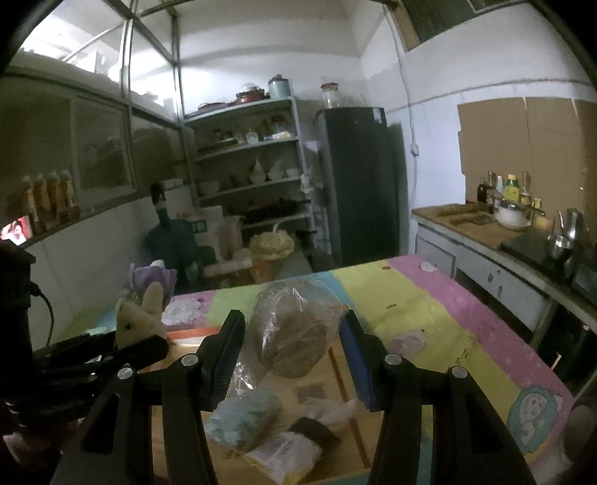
- distance from point (473, 285) to point (407, 77)?
a. 2.71 metres
b. 4.25 metres
c. 1.10 metres
d. 1.72 metres
- d
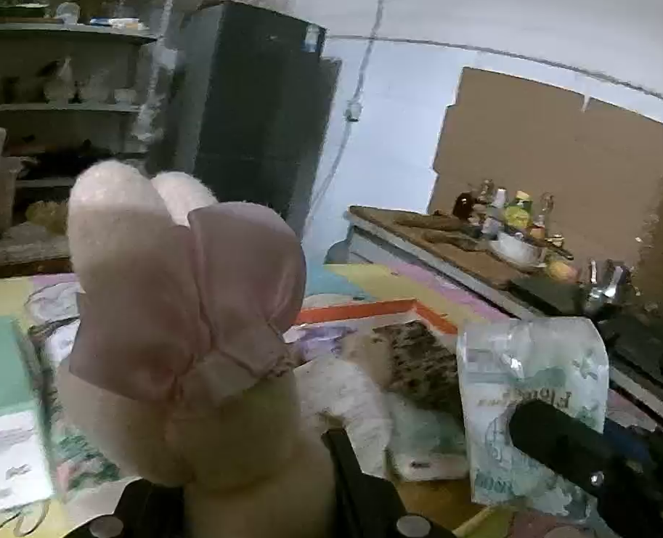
- distance from point (58, 17) to point (375, 30)?
a. 2.87 metres
b. 0.80 metres
c. 1.52 metres
d. 0.42 metres
- c
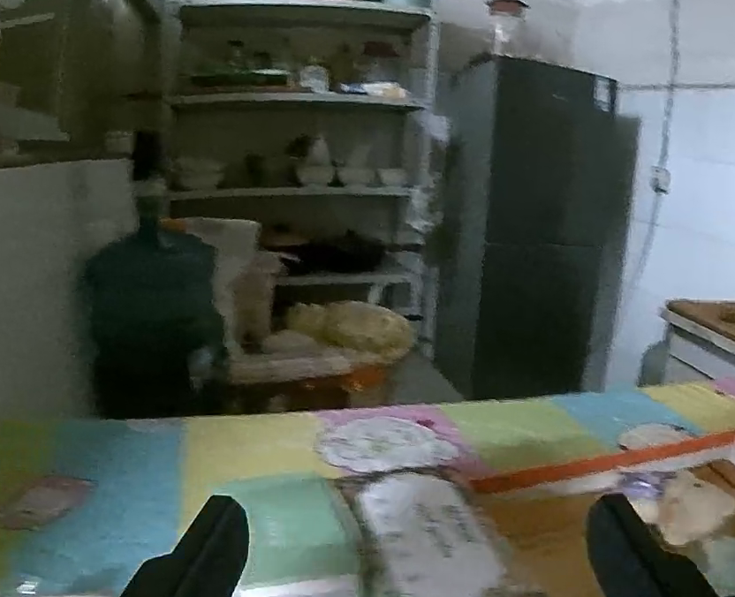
- distance from point (30, 405) to point (660, 442)?
a. 0.16 metres
b. 0.77 metres
c. 0.46 metres
d. 0.27 metres
- b
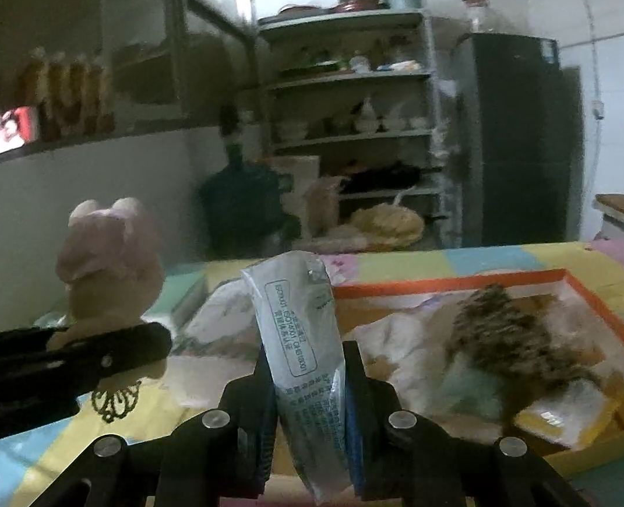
- distance from point (384, 64) to point (69, 176)?
a. 2.06 metres
b. 1.36 metres
- a
